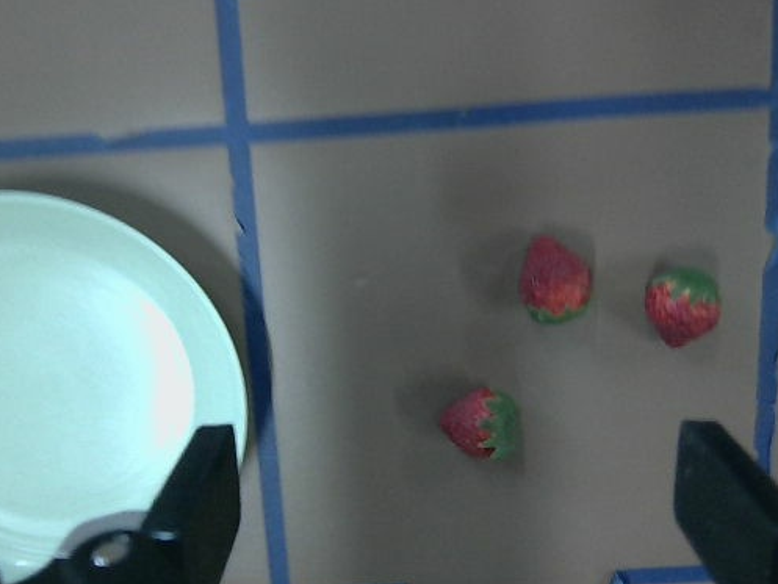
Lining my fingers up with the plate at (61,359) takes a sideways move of 0.174 m to the left.
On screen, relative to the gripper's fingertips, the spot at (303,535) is lower.
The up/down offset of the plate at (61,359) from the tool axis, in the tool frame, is 0.039 m down.
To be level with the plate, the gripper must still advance 0.173 m.
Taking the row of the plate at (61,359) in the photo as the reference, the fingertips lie below it.
